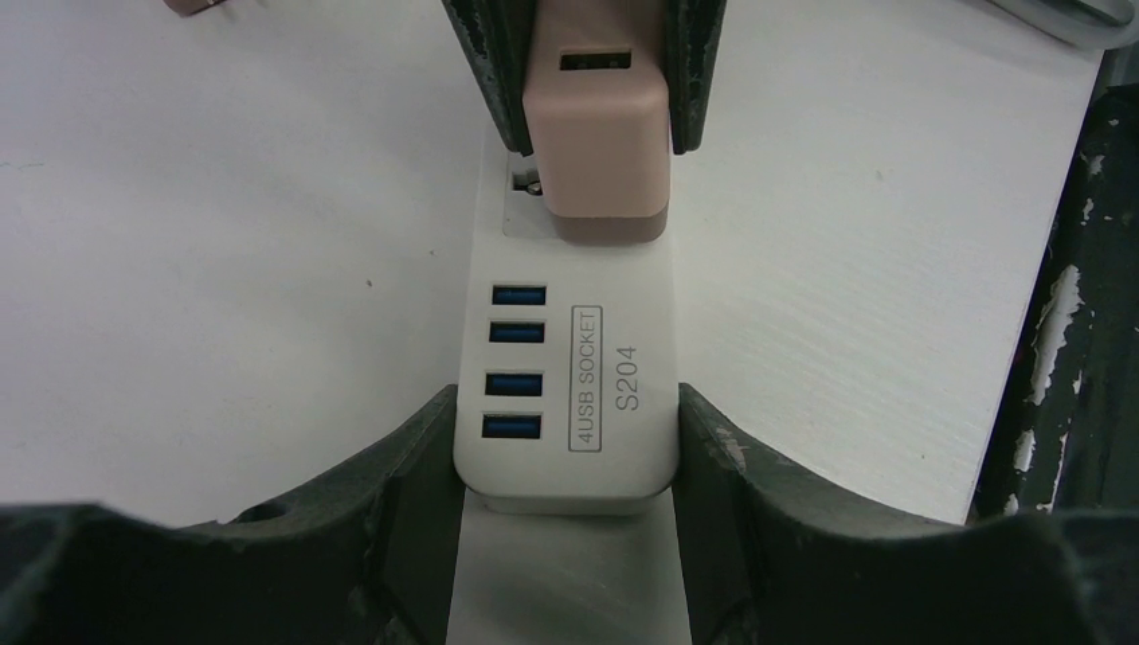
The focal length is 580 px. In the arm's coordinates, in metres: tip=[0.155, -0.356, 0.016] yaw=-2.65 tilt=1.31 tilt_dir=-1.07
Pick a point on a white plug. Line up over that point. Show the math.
White plug: pixel (567, 449)
Going straight down, the gripper lands at: (571, 396)
Error right in the picture ≈ 0.000 m
Error up in the picture ≈ -0.018 m
Picture right, in the arm's axes = (cos(yaw), sin(yaw)) = (cos(-2.65), sin(-2.65)) = (-0.882, -0.472)
Picture up, in the arm's axes = (-sin(yaw), cos(yaw)) = (0.472, -0.882)
Move = error right × picture right + error up × picture up = 0.000 × (-0.882, -0.472) + (-0.018) × (0.472, -0.882) = (-0.008, 0.016) m
Target = tip + move = (0.155, -0.356) + (-0.008, 0.016) = (0.147, -0.340) m
Distance to move = √((-0.008)² + 0.016²) = 0.018 m
Lined up to begin with (within 0.02 m)? 0.018 < 0.02, so yes
